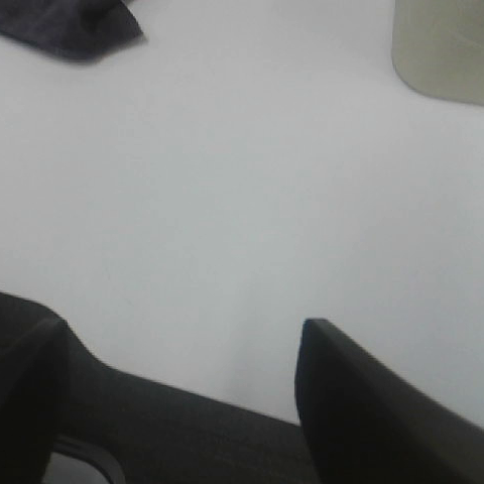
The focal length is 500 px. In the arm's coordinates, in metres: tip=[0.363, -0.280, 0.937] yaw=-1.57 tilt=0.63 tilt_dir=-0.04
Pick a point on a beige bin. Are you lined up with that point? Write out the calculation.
Beige bin: at (448, 40)
Going straight down, the gripper lands at: (167, 358)
Error right in the picture: about 0.158 m
Error up in the picture: about 0.175 m
Picture right, in the arm's axes = (cos(yaw), sin(yaw)) = (cos(-1.57), sin(-1.57)) = (0.001, -1.000)
Picture up, in the arm's axes = (-sin(yaw), cos(yaw)) = (1.000, 0.001)
Move = error right * picture right + error up * picture up = 0.158 * (0.001, -1.000) + 0.175 * (1.000, 0.001) = (0.175, -0.158) m
Target = tip + move = (0.363, -0.280) + (0.175, -0.158) = (0.538, -0.438) m
Length of the move = sqrt(0.175^2 + (-0.158)^2) = 0.236 m
Lined up (within 0.02 m)? 0.236 >= 0.02, so no
